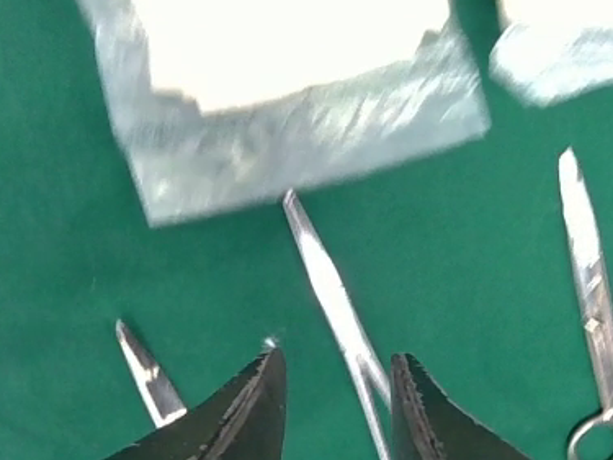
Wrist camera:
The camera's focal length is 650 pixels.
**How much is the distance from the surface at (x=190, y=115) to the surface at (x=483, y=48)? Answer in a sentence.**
The estimated distance from the surface at (x=483, y=48) to the surface at (x=190, y=115) is 8.6 centimeters.

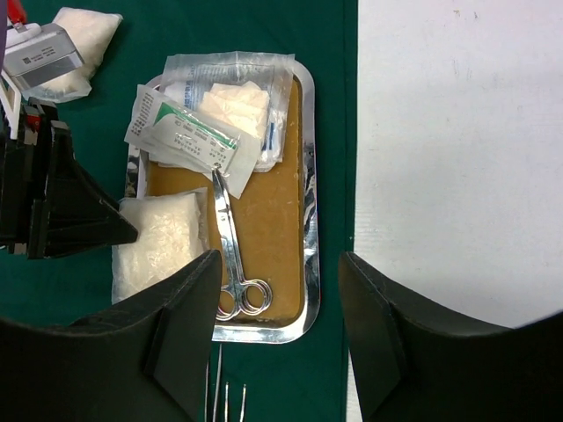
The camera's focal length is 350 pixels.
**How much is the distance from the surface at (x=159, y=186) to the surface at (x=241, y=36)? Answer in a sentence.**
The estimated distance from the surface at (x=241, y=36) to the surface at (x=159, y=186) is 17.1 centimeters.

